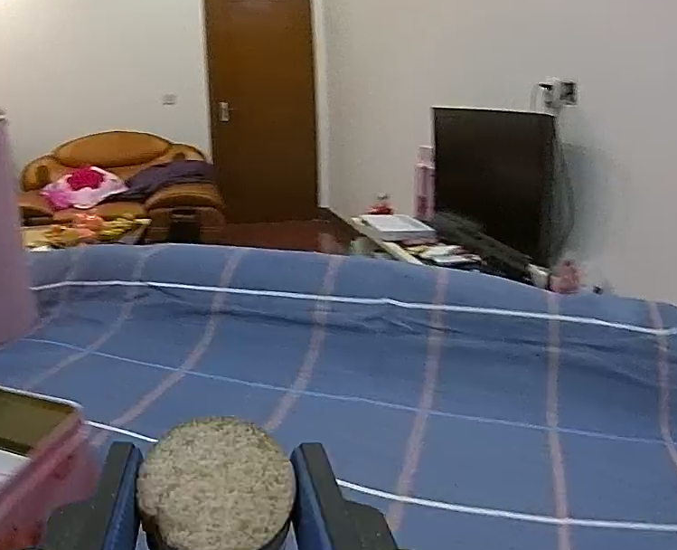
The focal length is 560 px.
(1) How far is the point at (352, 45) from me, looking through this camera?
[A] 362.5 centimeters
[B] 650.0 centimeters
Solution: A
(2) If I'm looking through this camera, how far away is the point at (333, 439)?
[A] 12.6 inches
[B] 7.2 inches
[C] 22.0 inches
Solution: A
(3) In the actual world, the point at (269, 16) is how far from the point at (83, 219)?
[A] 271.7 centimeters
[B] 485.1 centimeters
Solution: A
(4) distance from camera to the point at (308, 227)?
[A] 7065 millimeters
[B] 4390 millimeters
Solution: B
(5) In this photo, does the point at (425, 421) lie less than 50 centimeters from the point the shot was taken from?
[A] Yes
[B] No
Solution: A
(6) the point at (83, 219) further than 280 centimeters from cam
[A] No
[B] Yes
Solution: A
